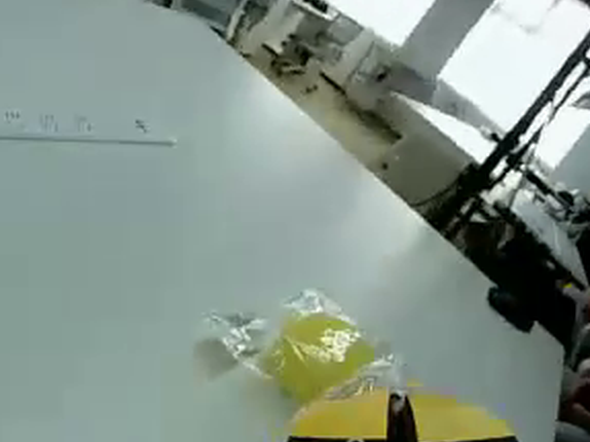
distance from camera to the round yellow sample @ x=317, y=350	31.2 cm
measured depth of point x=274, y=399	30.0 cm
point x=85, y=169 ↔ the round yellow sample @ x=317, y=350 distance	26.9 cm
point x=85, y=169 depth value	38.2 cm
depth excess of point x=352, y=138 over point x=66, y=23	332.4 cm
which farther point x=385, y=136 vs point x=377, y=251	point x=385, y=136
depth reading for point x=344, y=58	499.5 cm
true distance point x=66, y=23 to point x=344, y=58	479.7 cm
